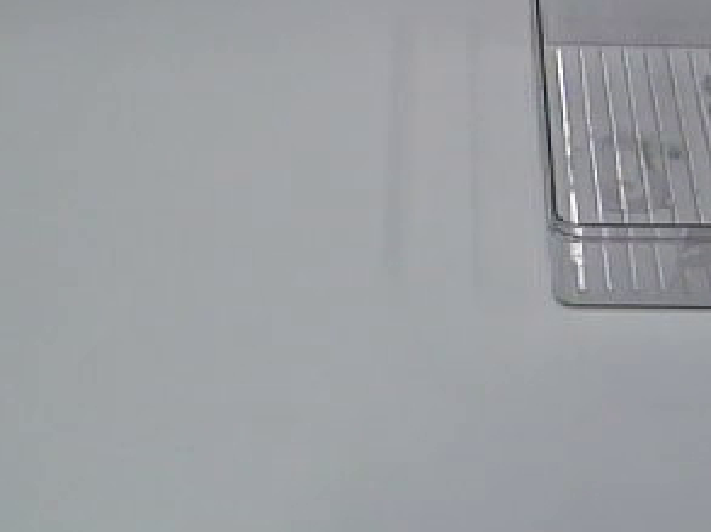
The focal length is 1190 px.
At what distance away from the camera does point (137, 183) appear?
20.94 inches

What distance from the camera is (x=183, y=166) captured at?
21.26 inches

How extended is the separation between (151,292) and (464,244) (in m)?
0.129

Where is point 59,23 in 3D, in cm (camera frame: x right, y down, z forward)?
(-14.3, -11.8, 61.3)

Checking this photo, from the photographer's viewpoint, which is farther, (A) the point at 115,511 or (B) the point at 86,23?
(B) the point at 86,23

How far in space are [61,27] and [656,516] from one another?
378 millimetres

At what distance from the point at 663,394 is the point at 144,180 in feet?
0.790

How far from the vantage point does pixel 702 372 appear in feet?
1.478

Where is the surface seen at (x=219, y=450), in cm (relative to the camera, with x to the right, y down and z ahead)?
(-4.8, 6.6, 43.4)

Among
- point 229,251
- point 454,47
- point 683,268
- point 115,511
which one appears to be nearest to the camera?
point 115,511

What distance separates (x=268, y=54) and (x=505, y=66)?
11.5cm

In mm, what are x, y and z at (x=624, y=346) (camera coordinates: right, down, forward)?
(106, 31, 461)

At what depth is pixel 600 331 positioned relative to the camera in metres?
0.467

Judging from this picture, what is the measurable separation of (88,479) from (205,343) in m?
0.070

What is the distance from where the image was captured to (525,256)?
496mm

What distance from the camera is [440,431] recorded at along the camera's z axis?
0.436 meters

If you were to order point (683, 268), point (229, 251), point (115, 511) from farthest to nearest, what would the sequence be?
point (229, 251)
point (683, 268)
point (115, 511)

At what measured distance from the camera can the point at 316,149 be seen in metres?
0.546

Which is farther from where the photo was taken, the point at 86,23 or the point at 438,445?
the point at 86,23

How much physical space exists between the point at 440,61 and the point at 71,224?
19.3 centimetres

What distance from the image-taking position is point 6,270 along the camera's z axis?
0.499m

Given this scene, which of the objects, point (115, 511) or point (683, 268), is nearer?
point (115, 511)

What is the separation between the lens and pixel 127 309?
48.2 cm
